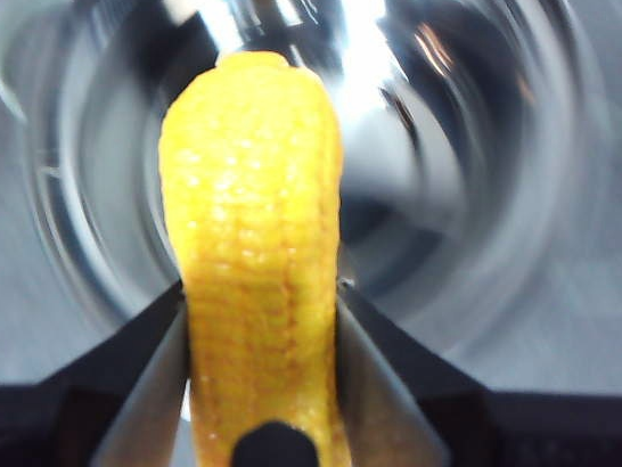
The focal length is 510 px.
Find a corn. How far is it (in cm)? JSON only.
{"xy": [251, 154], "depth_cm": 9.8}
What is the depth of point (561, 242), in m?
0.313
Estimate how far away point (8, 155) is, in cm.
38.2
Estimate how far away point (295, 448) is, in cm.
9.4
